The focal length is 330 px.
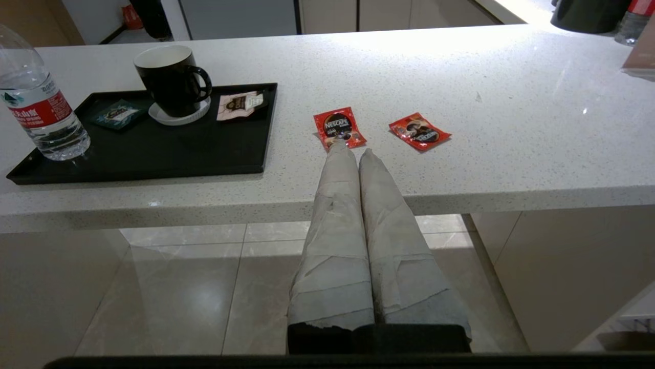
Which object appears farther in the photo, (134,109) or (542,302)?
(542,302)

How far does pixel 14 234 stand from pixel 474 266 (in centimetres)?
152.7

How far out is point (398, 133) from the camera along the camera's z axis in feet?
1.697

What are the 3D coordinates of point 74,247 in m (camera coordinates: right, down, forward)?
(-0.891, 0.213, 1.128)

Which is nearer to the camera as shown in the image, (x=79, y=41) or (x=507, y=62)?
(x=507, y=62)

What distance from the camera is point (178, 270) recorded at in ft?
4.409

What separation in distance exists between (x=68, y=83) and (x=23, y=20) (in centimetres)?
231.5

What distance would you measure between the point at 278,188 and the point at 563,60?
676 mm

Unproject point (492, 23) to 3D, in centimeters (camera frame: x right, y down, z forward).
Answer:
(54.9, -55.4, 112.6)

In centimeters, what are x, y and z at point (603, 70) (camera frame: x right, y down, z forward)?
(54.4, -23.0, 66.0)

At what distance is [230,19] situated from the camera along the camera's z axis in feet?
6.230

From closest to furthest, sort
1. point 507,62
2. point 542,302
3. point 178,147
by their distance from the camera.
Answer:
point 178,147 → point 507,62 → point 542,302

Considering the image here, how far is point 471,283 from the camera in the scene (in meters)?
1.268

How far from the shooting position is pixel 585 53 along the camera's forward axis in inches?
28.50

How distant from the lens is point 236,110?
0.567m

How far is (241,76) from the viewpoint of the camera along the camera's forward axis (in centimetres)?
69.0

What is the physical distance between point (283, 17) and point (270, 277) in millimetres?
1464

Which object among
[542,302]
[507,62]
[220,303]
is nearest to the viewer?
[507,62]

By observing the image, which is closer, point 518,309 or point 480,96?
point 480,96

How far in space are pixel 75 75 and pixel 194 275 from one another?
2.790 ft

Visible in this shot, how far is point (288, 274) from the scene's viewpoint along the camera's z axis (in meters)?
1.311

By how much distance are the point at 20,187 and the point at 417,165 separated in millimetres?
559

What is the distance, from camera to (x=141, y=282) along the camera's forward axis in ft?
4.308
